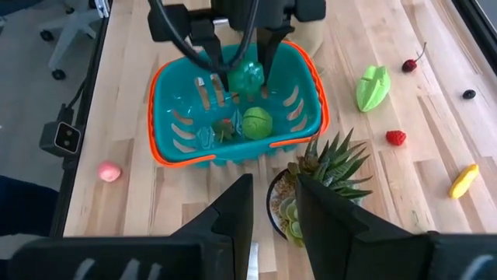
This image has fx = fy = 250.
Query: Would the pink ball located at <109, 170> turn out too wide for fingers spreading to 1 centimeter?
A. Yes
B. No
Result: A
Query: If the pink ball located at <109, 170> marks the destination, how far should the green ball located at <258, 120> travel left/right, up/down and forward/back as the camera sees it?
A. right by 22.8 centimeters, then down by 7.7 centimeters, then forward by 0.8 centimeters
B. left by 22.8 centimeters, then up by 7.7 centimeters, then forward by 0.8 centimeters
C. left by 22.8 centimeters, then down by 7.7 centimeters, then forward by 0.8 centimeters
D. right by 22.8 centimeters, then up by 7.7 centimeters, then forward by 0.8 centimeters
Result: C
